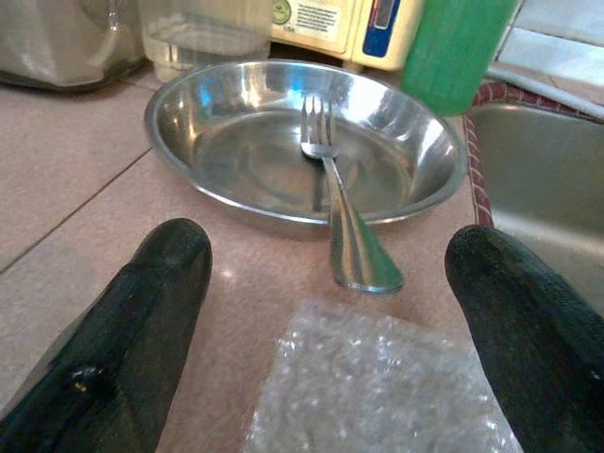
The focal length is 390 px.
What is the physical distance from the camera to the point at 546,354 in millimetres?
62

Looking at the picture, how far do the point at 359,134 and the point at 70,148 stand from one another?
162 mm

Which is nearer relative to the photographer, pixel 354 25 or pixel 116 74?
pixel 116 74

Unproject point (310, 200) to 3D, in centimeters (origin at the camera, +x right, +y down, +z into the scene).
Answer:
(0.4, -1.3, 19.5)

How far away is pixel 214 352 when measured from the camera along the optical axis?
0.124 m

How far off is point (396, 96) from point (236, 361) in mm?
182

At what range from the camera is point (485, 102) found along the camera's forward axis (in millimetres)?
353

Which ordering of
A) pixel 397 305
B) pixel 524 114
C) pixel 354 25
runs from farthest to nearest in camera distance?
pixel 524 114 → pixel 354 25 → pixel 397 305

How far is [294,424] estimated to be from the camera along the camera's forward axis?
0.101m

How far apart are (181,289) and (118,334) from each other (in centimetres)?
2.0

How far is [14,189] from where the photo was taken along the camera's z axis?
0.172 m

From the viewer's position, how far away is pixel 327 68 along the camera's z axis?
0.242m

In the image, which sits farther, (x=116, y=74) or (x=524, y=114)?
(x=524, y=114)

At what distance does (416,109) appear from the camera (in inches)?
8.73

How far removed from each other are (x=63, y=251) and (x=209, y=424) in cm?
9.4

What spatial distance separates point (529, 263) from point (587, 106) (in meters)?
0.372

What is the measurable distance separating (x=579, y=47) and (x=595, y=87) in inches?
1.79

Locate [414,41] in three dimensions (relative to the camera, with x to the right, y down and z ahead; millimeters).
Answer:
(83, -136, 279)

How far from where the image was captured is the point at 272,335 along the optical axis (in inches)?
5.12

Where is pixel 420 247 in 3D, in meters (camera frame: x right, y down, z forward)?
(0.056, 0.011, 0.181)

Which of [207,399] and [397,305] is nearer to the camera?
[207,399]

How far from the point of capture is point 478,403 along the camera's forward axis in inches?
4.36

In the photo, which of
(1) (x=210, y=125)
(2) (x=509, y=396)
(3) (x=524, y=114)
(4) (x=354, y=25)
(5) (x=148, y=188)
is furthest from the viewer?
(3) (x=524, y=114)
